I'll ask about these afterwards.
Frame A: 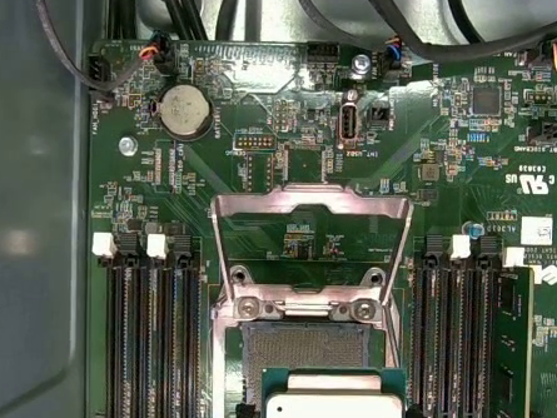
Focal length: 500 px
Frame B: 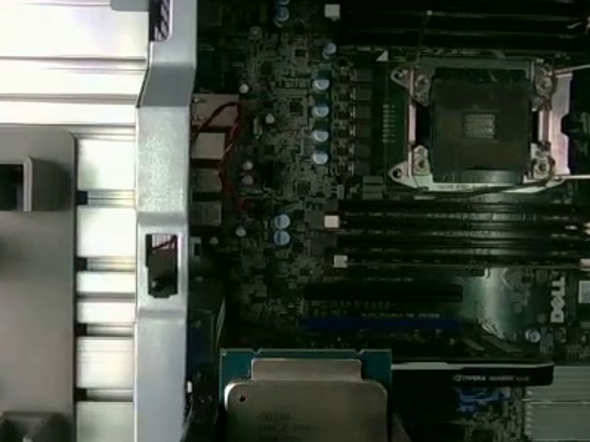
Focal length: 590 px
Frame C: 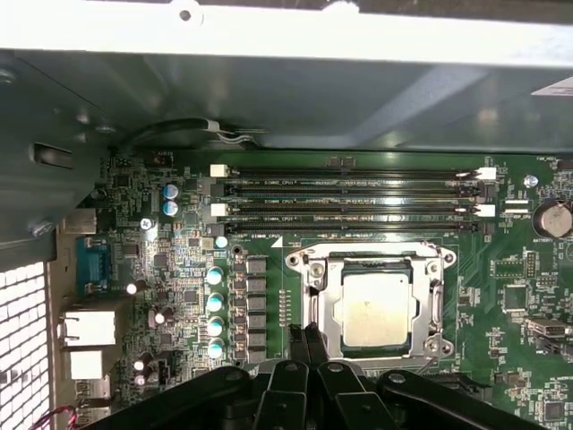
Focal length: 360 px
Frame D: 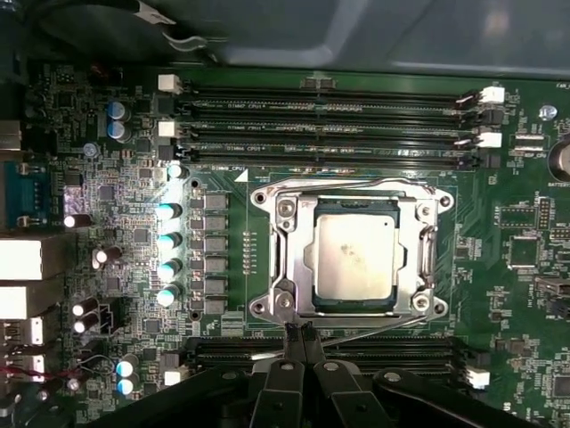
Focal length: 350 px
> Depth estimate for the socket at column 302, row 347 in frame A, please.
7.8 inches.
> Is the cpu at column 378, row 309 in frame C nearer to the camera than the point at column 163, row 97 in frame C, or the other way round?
The point at column 163, row 97 in frame C.
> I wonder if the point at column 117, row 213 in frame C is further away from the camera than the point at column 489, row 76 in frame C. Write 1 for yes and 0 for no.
1
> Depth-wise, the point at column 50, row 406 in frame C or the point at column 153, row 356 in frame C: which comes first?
The point at column 50, row 406 in frame C.
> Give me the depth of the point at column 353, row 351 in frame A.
7.8 inches.
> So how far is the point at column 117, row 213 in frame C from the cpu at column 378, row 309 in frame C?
6.3 inches.
